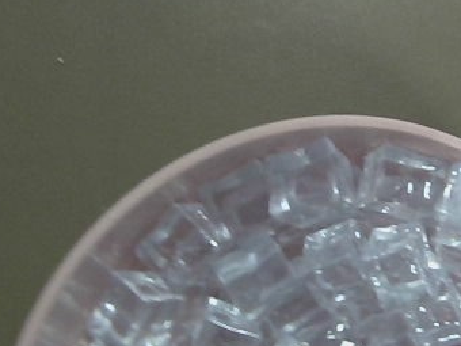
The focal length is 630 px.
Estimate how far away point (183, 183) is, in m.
0.192
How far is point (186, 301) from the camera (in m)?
0.218
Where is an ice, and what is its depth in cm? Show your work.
Location: (402, 183)
Edges: (364, 171), (440, 196)
Size in the image = √((440 − 364)² + (196 − 171)²) = 80 px
Physical size ≈ 2.7 cm
Distance = focal length × physical size ÷ size in the image = 630 × 2.7 ÷ 80 = 21.3 cm
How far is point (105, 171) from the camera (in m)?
0.267
